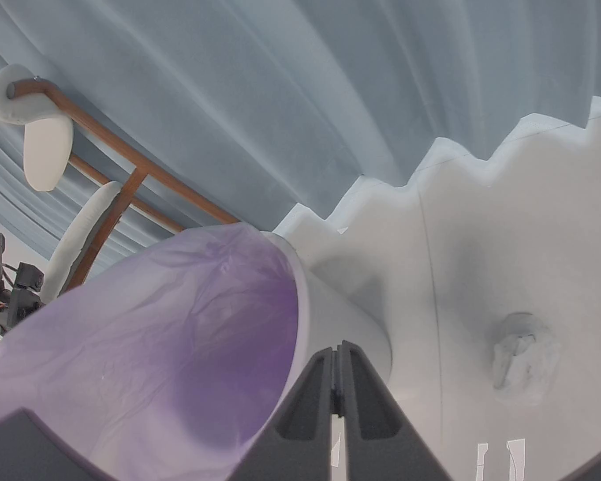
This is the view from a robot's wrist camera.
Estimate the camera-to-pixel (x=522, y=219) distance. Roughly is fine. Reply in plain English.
Roughly 24 centimeters.
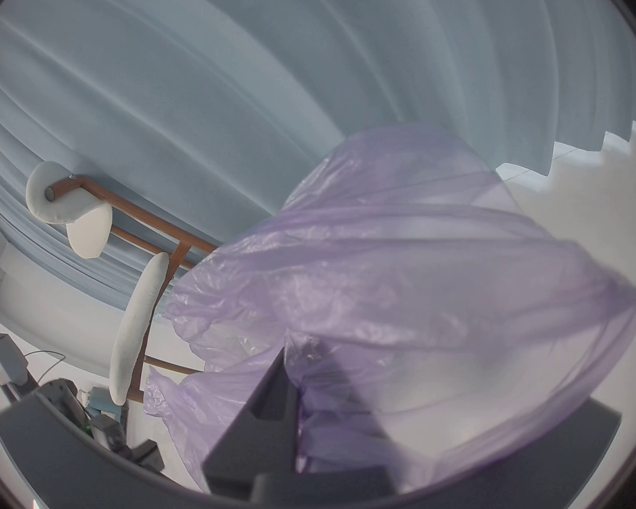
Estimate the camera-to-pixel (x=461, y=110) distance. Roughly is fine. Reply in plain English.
Roughly 19 centimeters.
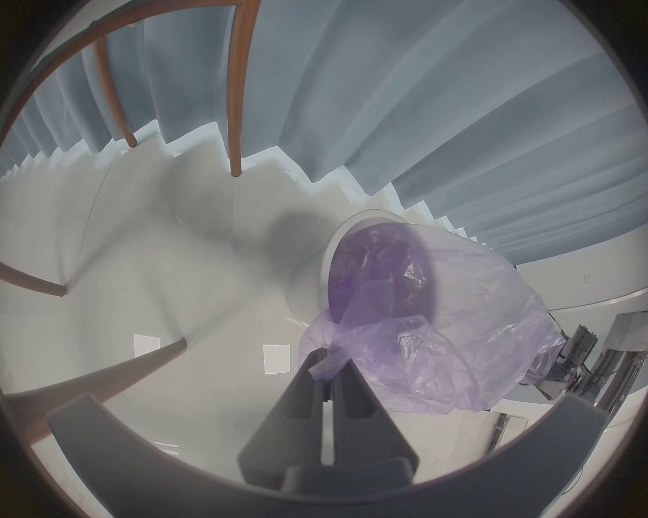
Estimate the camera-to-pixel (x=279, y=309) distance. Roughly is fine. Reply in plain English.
Roughly 38 centimeters.
